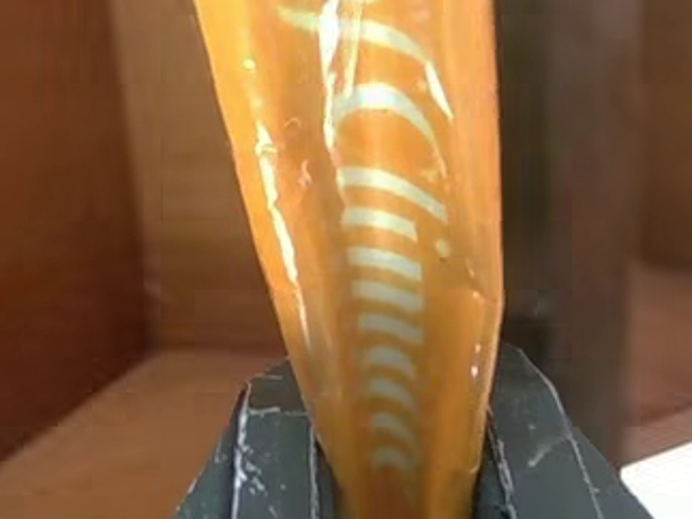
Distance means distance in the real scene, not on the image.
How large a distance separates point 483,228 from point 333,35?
0.061ft

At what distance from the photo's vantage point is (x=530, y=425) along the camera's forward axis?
0.237 ft

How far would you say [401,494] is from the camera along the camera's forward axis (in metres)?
0.07

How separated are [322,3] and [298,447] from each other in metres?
0.04

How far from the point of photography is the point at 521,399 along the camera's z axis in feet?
0.25

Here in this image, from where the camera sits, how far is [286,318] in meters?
0.07

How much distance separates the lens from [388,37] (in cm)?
6.4

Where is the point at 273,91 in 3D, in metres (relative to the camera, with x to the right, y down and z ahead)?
(-0.006, -0.013, 0.065)

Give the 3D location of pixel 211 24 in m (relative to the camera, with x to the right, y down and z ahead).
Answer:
(-0.011, -0.018, 0.068)

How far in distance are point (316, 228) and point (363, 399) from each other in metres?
0.01

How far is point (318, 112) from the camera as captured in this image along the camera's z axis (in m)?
0.07

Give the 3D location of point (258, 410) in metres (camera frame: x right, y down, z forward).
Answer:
(-0.008, 0.013, 0.074)

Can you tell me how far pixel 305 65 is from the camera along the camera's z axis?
6.5cm

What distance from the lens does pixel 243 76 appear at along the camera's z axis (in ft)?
0.22

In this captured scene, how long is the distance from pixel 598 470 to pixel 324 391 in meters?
0.02

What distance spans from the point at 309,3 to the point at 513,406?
38 millimetres

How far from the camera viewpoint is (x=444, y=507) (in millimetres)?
68
